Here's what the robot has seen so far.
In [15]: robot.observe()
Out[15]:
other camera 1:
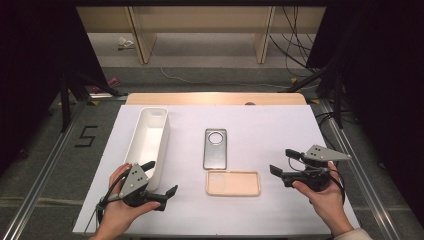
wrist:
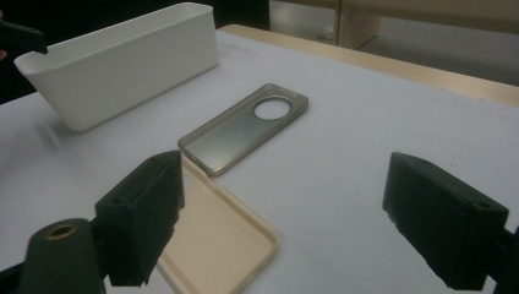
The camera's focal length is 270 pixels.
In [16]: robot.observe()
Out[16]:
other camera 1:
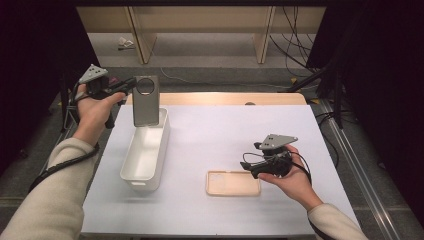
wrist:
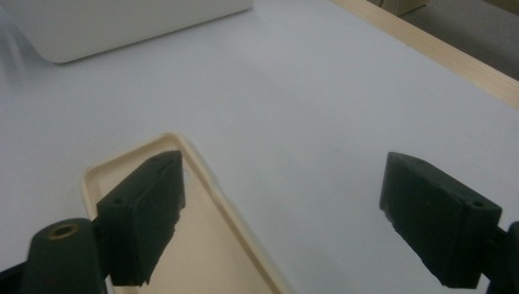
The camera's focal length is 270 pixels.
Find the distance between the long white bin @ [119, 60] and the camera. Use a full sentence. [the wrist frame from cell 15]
The long white bin @ [119, 60] appears at a camera distance of 0.359m.
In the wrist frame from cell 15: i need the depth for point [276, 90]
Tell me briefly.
The z-distance from the camera to point [276, 90] is 0.397m.
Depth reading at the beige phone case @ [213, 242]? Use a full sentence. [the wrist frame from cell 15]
From the lens, the beige phone case @ [213, 242] is about 0.226m away.
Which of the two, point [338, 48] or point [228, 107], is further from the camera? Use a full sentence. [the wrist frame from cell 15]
Comparing point [228, 107] and point [338, 48], the more distant object is point [338, 48].
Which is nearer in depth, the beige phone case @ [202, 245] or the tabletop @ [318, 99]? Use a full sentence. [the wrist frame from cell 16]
Between the tabletop @ [318, 99] and the beige phone case @ [202, 245], the nearer to the camera turns out to be the beige phone case.
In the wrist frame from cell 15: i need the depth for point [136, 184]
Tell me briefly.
Point [136, 184] appears at a camera distance of 0.071m.
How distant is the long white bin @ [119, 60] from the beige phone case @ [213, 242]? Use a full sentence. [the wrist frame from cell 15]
The estimated distance from the long white bin @ [119, 60] to the beige phone case @ [213, 242] is 0.283m.
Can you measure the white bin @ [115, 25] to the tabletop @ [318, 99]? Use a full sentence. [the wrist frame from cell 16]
The direct distance between the white bin @ [115, 25] and the tabletop @ [318, 99] works out to 0.227m.
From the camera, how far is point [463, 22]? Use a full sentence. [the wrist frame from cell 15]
Seen from the camera, point [463, 22] lies at a depth of 1.314m.
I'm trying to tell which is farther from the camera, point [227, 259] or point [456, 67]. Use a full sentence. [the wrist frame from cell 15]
Comparing point [456, 67] and point [227, 259], the more distant object is point [456, 67].
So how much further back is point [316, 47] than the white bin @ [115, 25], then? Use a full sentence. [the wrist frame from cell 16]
Seen from the camera, point [316, 47] lies further off than the white bin @ [115, 25] by about 0.048m.
